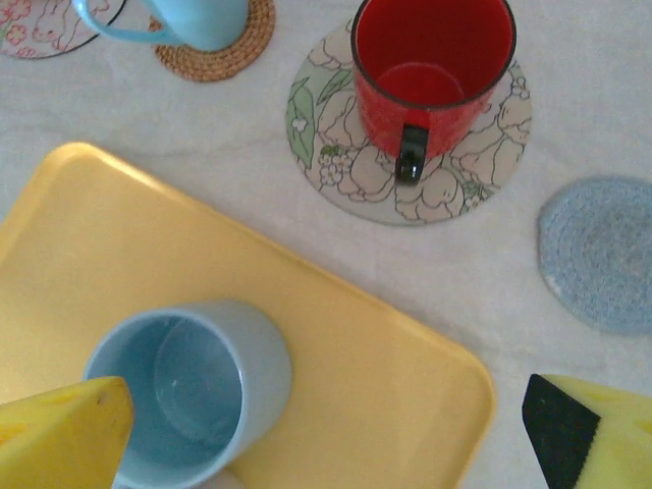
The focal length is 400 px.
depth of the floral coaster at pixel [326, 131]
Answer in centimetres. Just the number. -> 30.6
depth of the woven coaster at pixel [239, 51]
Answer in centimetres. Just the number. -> 32.3
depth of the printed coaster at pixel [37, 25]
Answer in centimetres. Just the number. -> 35.2
